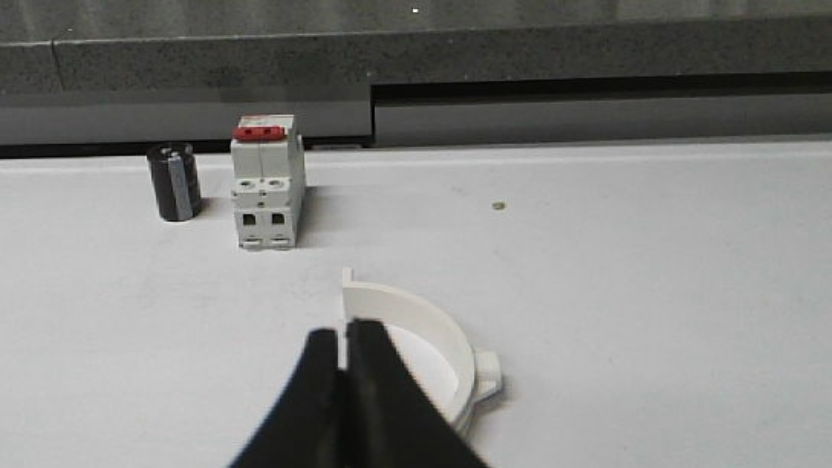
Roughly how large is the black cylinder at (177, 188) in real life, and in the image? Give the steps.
True size ≈ 5.1 cm
Opposite edges: (167, 144), (184, 219)
Size in pixels = √((184 − 167)² + (219 − 144)²) = 77 px
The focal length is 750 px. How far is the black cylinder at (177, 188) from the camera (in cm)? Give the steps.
Distance = focal length × true size / size in pixels = 750 × 5.1 / 77 = 49.7 cm
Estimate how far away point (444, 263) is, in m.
0.445
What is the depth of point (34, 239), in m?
0.497
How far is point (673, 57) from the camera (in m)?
0.517
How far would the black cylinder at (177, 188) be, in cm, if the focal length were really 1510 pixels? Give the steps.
Distance = focal length × true size / size in pixels = 1510 × 5.1 / 77 = 100.0 cm
